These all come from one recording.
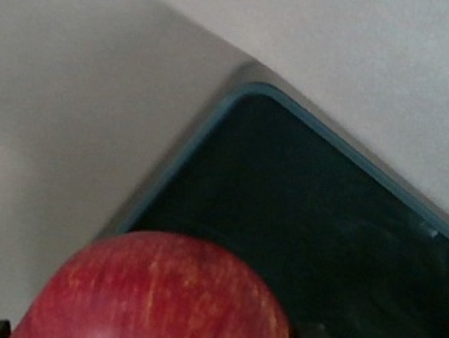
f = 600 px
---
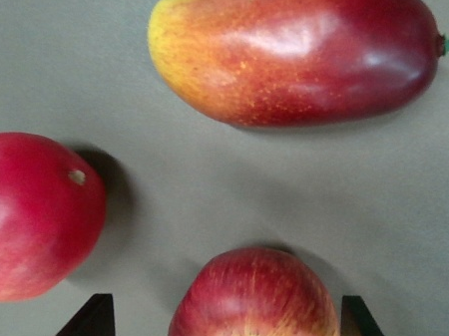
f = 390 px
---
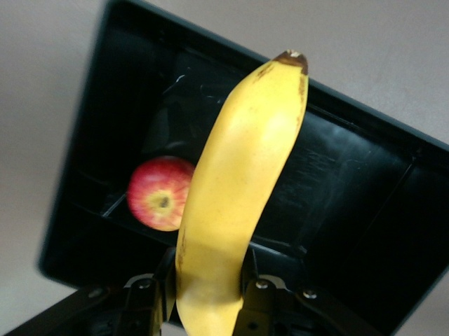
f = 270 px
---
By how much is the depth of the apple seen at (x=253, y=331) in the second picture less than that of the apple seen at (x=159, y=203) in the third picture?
4.1 inches.

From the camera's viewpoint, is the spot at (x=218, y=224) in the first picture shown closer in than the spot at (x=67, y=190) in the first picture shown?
Yes.

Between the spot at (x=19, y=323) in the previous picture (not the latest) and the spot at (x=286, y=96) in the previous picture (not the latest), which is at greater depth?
The spot at (x=19, y=323) in the previous picture (not the latest).

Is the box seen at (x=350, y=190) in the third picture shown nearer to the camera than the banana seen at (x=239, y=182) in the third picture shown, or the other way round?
The banana.

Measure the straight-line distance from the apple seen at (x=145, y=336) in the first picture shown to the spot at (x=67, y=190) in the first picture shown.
9.4 inches.

